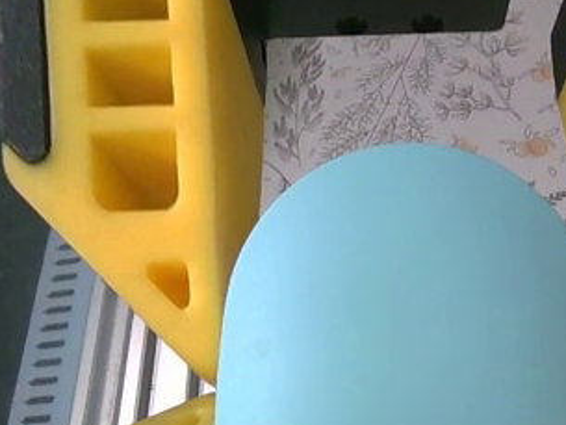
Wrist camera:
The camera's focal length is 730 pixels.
1. Quick one: depth of pixel [424, 82]?
Options: 47.3 cm | 402.2 cm | 96.6 cm | 197.1 cm
47.3 cm
2. From pixel [424, 82], how far is pixel [249, 73]?
Options: 19.0 cm | 37.4 cm
37.4 cm
3. Find the distance between pixel [437, 199] and pixel [346, 255].
Options: 2.4 cm | 5.1 cm | 1.2 cm
1.2 cm
